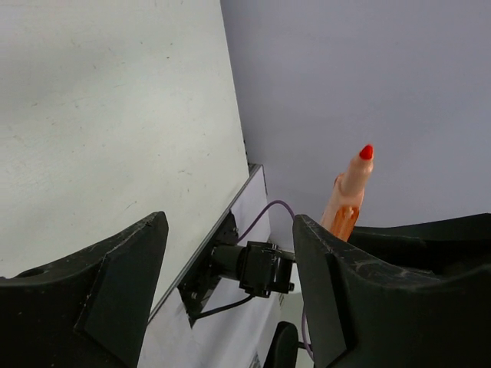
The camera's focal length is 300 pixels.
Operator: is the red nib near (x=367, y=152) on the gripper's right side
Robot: Yes.
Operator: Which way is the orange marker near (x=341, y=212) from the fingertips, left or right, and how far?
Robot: Maybe 58 mm to the right.
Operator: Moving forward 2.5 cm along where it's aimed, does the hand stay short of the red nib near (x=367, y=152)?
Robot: No.
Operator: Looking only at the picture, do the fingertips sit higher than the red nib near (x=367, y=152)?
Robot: No.
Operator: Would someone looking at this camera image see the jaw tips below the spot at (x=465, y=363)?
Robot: No.
